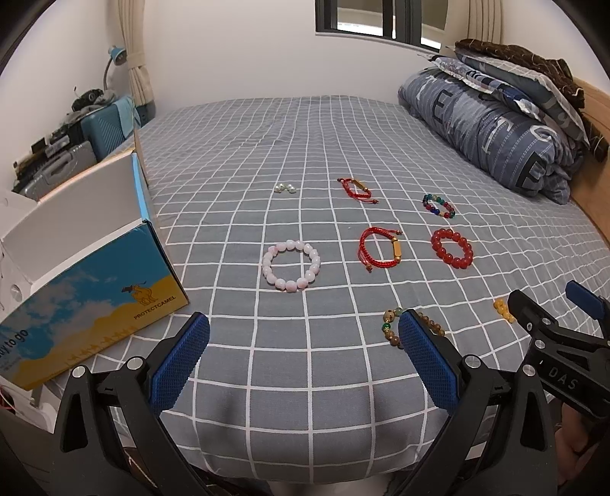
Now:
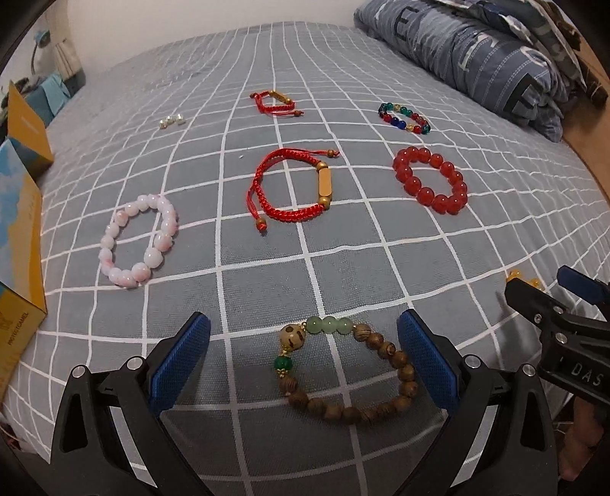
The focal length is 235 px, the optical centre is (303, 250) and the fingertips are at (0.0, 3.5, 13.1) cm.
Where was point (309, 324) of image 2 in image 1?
[397, 311]
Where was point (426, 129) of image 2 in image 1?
[452, 214]
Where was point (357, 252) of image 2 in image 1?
[414, 283]
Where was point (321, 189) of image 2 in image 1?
[396, 252]
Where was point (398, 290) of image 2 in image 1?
[434, 301]
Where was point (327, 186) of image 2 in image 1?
[398, 251]
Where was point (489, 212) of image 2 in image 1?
[487, 267]
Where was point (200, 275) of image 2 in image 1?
[339, 288]
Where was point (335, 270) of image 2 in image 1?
[405, 291]
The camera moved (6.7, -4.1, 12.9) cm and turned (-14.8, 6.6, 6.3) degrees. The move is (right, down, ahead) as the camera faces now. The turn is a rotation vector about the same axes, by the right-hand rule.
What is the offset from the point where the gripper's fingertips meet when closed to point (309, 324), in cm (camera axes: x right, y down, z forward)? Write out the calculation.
Match in image 1: (397, 311)
Lens distortion: small
With the camera's turn undone = (397, 311) rotated by (14.8, -6.6, -6.3) degrees = (367, 239)
Parallax in y = 239 - 324 = -85 px
Pixels from centre = 239 - 250 = -11 px
Depth = (focal length * move down - pixels from centre * move ahead) / parallax = (235 * (-4.1) - (-11) * 12.9) / (-85) = (-963.5 - (-141.9)) / (-85) = -821.6 / (-85) = 9.7 cm
Right of the camera = (x - centre x) * depth / focal length = (309 - 303) * 9.7 / 235 = 0.2 cm
Down from the camera = (y - centre y) * depth / focal length = (324 - 250) * 9.7 / 235 = 3.1 cm
From the fingertips = (right, down, depth) - fingertips = (0.2, 3.1, 9.7) - (0.0, 3.5, 13.1) = (0.2, -0.4, -3.4) cm
Between the fingers? maybe
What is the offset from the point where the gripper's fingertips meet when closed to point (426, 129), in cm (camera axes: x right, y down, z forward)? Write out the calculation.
Match in image 1: (452, 214)
Lens distortion: too large to triangulate
Depth ~ 21.4 cm
Right of the camera ~ 14.0 cm
Down from the camera ~ -13.7 cm
From the fingertips = (right, down, depth) - fingertips = (14.0, -13.7, 21.4) - (0.0, 3.5, 13.1) = (14.0, -17.2, 8.3) cm
Between the fingers? no
